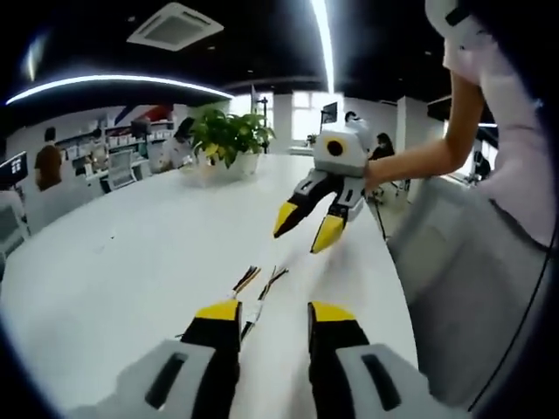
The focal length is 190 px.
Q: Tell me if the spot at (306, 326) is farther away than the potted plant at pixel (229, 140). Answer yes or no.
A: no
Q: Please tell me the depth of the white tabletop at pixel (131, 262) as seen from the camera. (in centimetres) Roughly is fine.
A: Somewhere near 25 centimetres.
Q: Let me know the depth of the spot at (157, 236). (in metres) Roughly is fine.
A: It's roughly 0.34 metres from the lens.
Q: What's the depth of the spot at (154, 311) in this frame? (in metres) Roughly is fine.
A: Around 0.17 metres.
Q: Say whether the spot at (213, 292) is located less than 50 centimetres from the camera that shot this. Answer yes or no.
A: yes
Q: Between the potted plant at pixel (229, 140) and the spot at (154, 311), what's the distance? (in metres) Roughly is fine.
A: Roughly 0.65 metres in a straight line.
